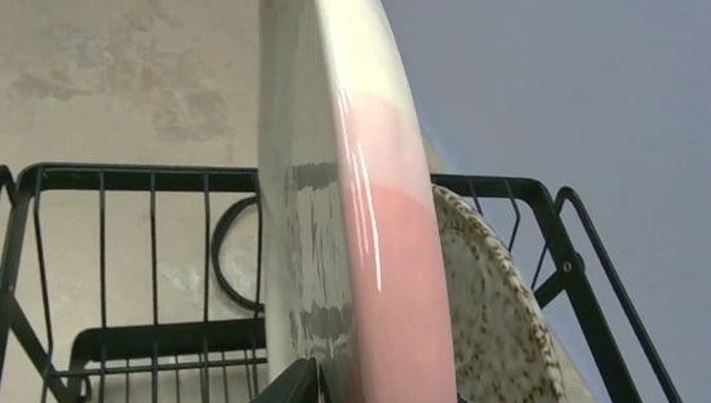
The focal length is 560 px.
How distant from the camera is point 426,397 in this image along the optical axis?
72 mm

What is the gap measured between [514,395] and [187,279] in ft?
1.203

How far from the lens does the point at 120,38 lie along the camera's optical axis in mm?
667

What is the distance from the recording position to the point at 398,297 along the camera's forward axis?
0.074 m

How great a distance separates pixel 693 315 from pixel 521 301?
0.327 meters

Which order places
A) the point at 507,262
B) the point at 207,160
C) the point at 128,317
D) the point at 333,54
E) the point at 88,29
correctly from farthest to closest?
the point at 88,29 > the point at 207,160 > the point at 128,317 > the point at 507,262 > the point at 333,54

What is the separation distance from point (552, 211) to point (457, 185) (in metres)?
0.055

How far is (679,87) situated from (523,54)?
16.5cm

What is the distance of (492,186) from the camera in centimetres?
31.4

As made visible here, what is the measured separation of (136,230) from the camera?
1.699ft

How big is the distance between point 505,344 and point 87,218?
0.432 meters

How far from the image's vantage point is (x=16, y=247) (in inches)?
8.96

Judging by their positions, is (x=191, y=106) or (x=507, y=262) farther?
(x=191, y=106)

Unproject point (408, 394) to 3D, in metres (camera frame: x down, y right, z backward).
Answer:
(0.025, 0.007, -0.072)

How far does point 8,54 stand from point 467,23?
1.619 ft

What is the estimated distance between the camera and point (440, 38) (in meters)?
0.654

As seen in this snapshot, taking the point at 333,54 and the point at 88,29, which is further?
the point at 88,29

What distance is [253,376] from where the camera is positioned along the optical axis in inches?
17.92

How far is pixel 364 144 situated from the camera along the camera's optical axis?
78mm

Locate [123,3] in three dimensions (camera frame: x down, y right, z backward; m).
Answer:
(-0.244, -0.286, -0.706)

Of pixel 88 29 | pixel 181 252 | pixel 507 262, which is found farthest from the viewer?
pixel 88 29

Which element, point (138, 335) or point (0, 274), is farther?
point (138, 335)

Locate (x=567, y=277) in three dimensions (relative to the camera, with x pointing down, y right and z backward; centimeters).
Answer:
(4.1, 11.4, -29.7)
